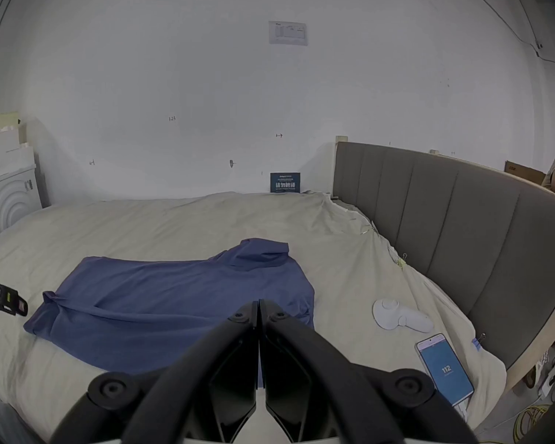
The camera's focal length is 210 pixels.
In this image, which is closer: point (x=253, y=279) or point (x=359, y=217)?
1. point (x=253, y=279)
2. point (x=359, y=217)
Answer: 1. point (x=253, y=279)
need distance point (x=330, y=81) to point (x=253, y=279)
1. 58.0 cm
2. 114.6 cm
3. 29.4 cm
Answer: 2. 114.6 cm
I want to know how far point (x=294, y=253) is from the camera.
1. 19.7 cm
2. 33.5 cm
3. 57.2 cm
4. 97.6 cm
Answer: 3. 57.2 cm
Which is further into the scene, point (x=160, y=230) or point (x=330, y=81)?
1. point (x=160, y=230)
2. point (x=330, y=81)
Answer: 2. point (x=330, y=81)
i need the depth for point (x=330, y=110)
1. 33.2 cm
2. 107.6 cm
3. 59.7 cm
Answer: 2. 107.6 cm
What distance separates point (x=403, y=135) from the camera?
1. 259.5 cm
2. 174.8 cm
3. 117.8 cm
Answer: 3. 117.8 cm
